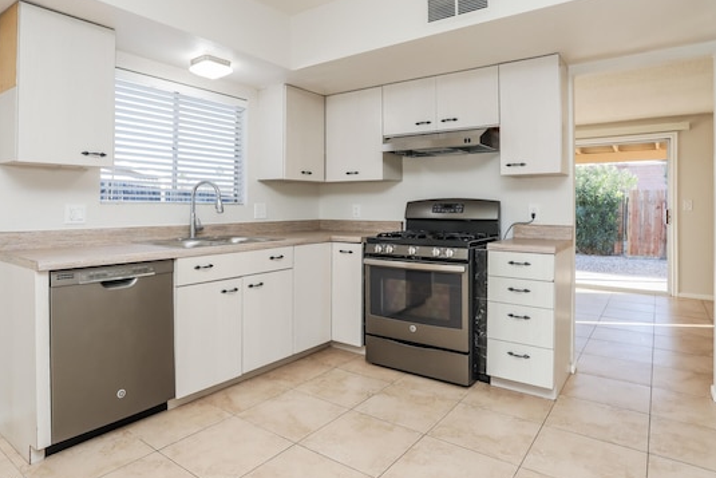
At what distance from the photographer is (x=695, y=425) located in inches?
93.8

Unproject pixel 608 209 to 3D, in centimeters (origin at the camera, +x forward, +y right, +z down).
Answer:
(708, 389, -47)

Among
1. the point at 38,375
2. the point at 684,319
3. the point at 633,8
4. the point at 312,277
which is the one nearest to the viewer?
the point at 38,375

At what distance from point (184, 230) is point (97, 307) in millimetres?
1134

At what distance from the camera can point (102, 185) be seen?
8.73 ft

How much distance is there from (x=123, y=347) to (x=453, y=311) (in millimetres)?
1887

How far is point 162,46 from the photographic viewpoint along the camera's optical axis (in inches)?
103

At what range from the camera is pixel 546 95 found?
286 centimetres

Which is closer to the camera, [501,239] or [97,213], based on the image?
[97,213]

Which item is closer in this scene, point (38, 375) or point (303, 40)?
point (38, 375)

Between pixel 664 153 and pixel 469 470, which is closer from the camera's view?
pixel 469 470

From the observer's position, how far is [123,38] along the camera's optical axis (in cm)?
249

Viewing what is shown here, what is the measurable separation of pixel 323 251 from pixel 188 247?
110 cm

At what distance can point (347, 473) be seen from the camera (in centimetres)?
191

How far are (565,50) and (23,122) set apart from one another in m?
3.03

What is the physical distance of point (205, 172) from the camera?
3.29m

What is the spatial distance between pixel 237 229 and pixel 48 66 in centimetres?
167

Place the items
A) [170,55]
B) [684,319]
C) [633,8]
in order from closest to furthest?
[633,8] < [170,55] < [684,319]

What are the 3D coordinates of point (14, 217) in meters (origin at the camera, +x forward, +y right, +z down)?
(2.27, -1.81, -0.11)

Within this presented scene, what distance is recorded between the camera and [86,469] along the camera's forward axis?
6.17ft

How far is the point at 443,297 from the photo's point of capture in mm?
2898

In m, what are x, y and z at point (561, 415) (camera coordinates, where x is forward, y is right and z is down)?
(2.48, 1.10, 0.95)

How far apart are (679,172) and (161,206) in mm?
6057
